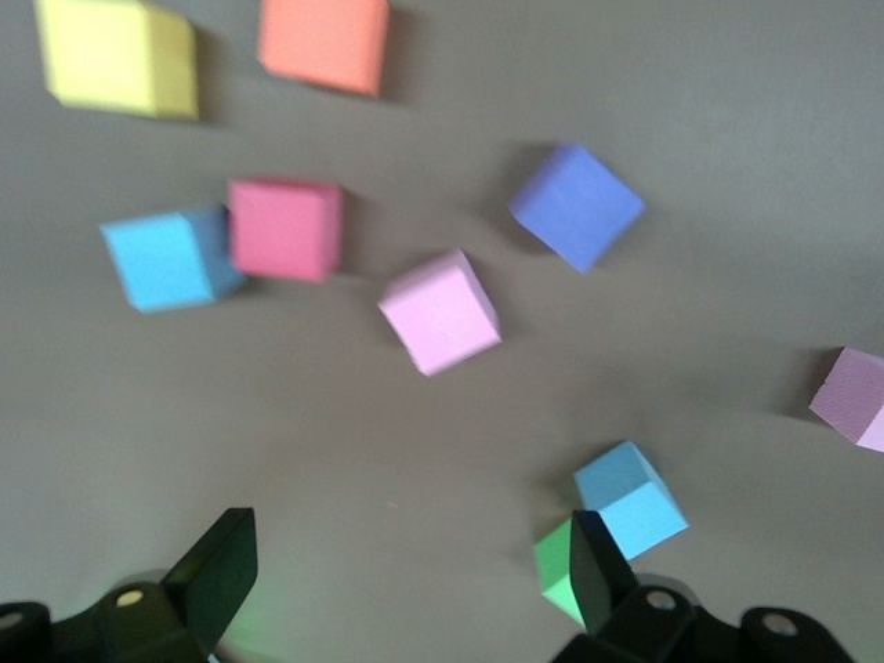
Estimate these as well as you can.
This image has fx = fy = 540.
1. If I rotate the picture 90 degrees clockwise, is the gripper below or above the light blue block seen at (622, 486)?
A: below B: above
B: above
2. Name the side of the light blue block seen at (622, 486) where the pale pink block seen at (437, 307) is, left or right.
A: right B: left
B: left
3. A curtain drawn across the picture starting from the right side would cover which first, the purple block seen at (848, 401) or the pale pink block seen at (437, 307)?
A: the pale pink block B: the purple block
B: the purple block
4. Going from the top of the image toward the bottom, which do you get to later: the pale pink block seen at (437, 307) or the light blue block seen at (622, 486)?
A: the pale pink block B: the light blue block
B: the light blue block
